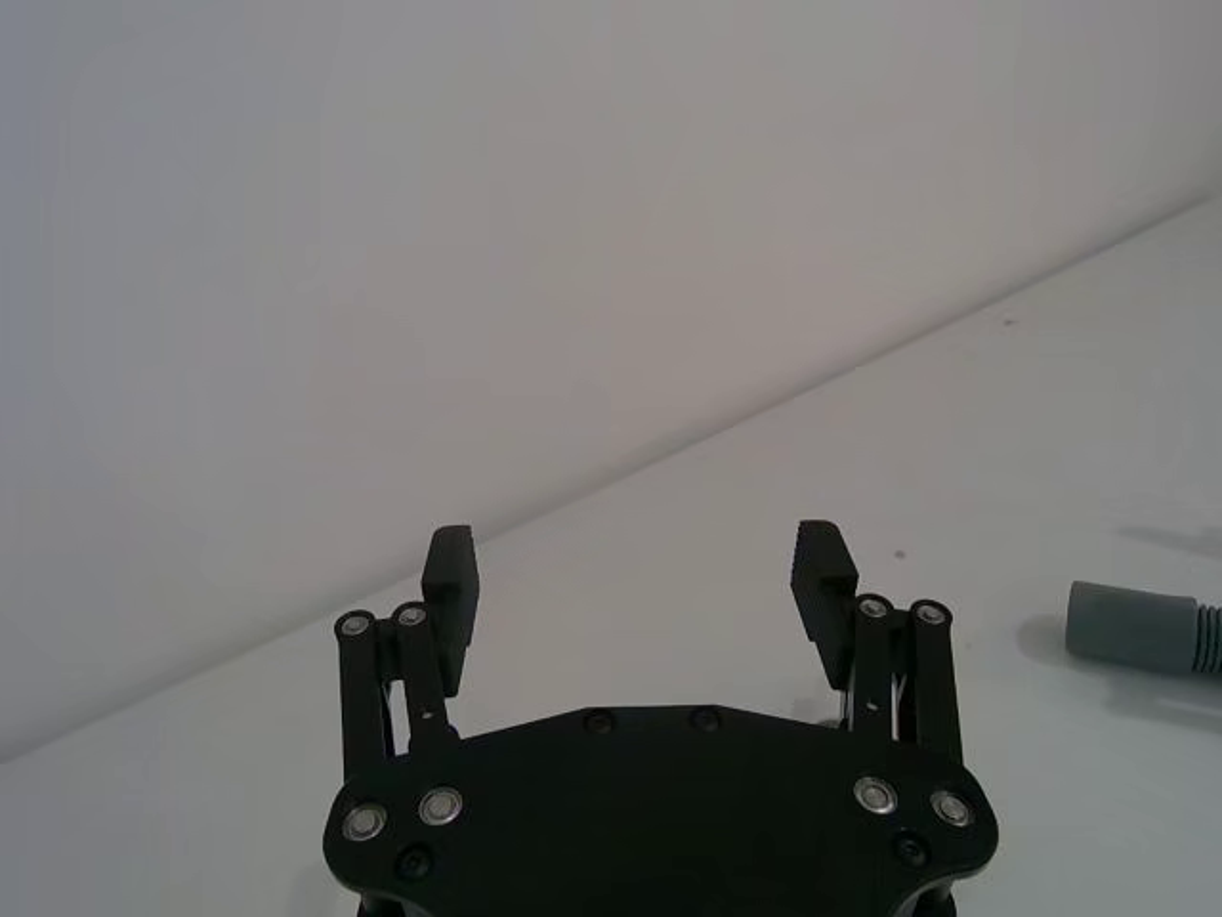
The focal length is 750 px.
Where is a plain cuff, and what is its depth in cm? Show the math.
Position in the image: (1127, 627)
Endpoints: (1127, 663), (1139, 591)
Size in pixels = sqrt((1139 - 1127)^2 + (663 - 591)^2) = 73 px
True size: about 2.7 cm
Depth = focal length * true size / size in pixels = 750 * 2.7 / 73 = 27.7 cm
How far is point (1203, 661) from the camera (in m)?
0.267
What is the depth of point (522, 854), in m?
0.089
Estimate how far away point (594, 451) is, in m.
0.425
